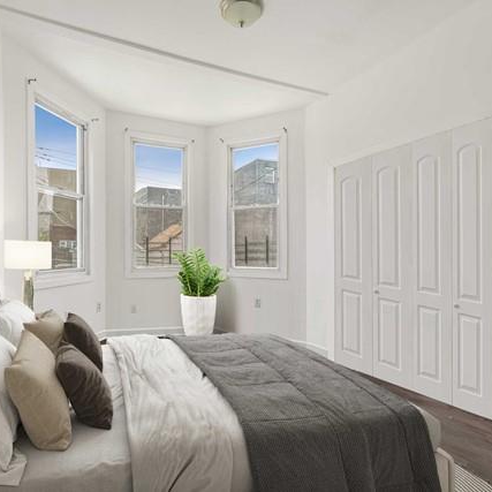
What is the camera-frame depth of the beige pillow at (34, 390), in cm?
125.9
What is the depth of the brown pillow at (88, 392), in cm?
142.4
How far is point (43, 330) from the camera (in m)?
1.81
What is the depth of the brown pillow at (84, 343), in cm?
185.3
